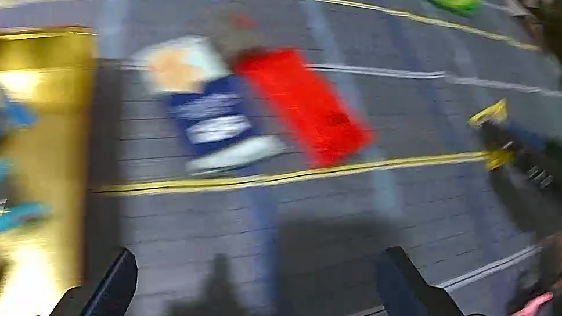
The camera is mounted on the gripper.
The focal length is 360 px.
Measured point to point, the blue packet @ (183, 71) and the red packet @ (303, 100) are 10 cm apart.
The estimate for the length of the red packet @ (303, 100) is 12 cm.
